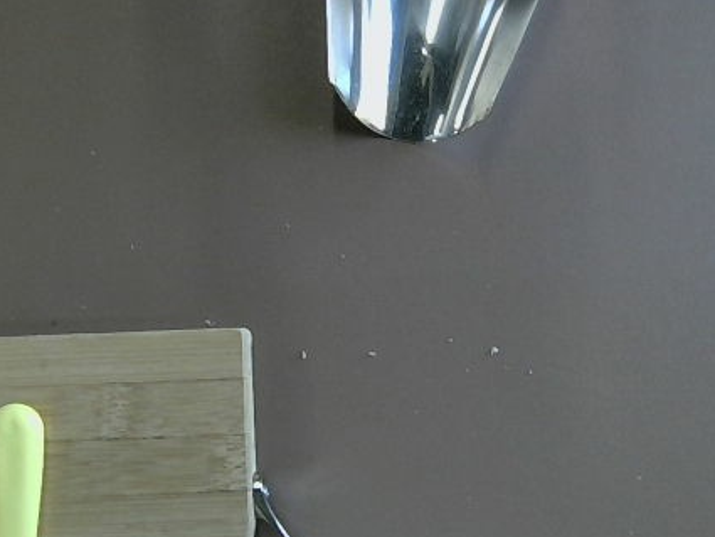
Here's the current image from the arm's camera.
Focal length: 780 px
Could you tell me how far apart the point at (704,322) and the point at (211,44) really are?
9.6 in
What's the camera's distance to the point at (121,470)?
12.3 in
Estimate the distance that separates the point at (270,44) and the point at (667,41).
6.8 in
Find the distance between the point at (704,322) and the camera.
12.9 in
